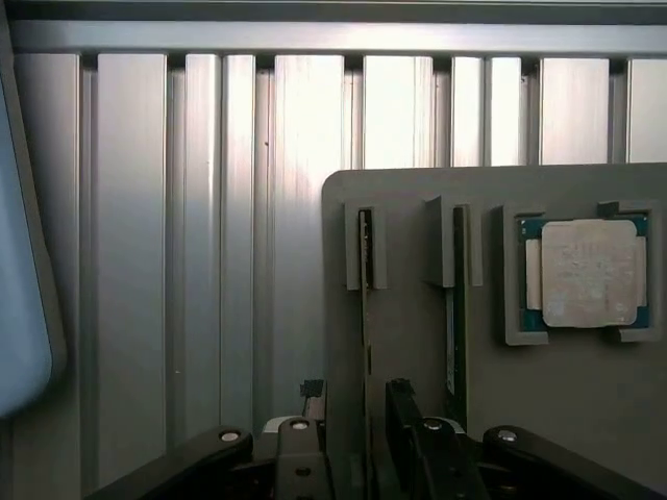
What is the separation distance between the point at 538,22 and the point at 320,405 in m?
0.19

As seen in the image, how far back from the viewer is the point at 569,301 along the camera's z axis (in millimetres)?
164

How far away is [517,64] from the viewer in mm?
183

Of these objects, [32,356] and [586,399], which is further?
[586,399]

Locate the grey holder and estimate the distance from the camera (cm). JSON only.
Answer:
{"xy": [417, 207], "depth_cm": 17.7}

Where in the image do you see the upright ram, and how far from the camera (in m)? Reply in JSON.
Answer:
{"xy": [365, 261], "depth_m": 0.158}

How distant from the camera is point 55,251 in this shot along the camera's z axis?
18.0cm

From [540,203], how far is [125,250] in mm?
182

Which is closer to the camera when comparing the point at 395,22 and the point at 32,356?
the point at 32,356

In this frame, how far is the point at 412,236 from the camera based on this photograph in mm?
177

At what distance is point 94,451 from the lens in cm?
18.2

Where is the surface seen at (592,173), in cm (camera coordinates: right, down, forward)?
(11.4, -3.6, 17.7)

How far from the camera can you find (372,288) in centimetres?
15.9

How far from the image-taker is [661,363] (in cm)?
17.7

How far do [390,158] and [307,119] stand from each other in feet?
0.13

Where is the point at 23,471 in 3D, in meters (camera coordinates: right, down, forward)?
(-0.139, 0.097, 0.183)

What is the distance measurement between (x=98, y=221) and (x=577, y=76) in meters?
0.22

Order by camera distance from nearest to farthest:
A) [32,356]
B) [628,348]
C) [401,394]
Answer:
1. [401,394]
2. [32,356]
3. [628,348]

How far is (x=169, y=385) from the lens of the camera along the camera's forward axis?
7.15 inches
